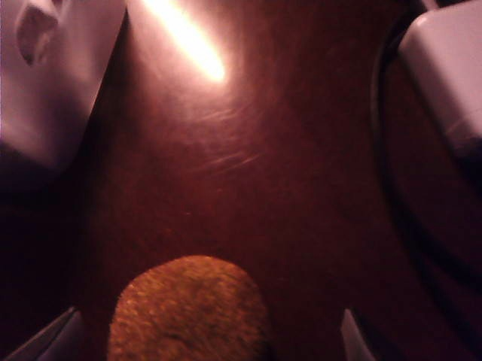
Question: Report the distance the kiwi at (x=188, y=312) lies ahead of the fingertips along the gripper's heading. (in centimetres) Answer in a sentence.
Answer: Counting only the direction the gripper points, the kiwi at (x=188, y=312) is ahead of the jaw tips by 0.9 centimetres.

